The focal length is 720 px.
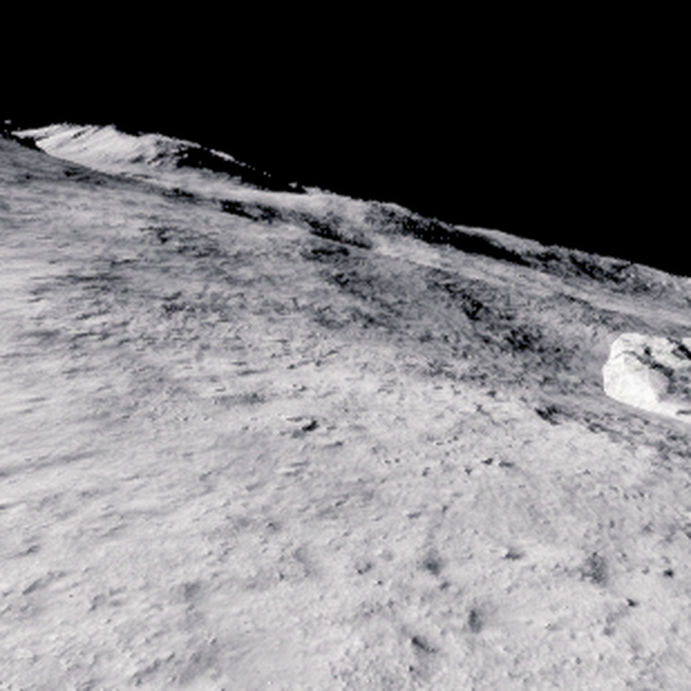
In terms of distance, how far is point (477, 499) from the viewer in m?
16.2

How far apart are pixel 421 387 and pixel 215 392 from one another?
1178cm

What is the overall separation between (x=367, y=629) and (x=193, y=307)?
41066 mm

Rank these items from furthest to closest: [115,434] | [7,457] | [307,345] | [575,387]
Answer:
[575,387] → [307,345] → [115,434] → [7,457]

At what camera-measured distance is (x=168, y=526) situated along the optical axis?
12.1m

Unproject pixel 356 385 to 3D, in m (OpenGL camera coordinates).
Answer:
(0.36, -1.76, -31.35)

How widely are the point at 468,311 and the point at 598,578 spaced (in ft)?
220

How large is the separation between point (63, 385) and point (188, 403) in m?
4.69

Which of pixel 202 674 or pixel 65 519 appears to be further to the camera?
pixel 65 519

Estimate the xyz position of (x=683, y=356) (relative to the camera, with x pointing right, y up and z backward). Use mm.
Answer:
(24013, -816, -54638)

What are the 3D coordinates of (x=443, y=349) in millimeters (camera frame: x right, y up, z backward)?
(7077, -353, -54409)

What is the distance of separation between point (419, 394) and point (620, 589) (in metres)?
19.7

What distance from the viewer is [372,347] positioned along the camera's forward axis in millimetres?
47283

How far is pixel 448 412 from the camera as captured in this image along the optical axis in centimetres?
2789

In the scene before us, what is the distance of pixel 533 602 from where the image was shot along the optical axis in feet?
36.2

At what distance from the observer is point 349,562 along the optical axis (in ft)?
38.1

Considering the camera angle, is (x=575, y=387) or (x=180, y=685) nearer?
(x=180, y=685)

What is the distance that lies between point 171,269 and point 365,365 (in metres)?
29.9

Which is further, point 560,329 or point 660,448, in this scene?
point 560,329

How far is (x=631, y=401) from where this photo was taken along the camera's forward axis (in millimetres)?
48151

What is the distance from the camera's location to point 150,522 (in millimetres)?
12236

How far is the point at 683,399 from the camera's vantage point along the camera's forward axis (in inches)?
1861

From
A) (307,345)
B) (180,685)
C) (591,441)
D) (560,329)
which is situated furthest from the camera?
(560,329)
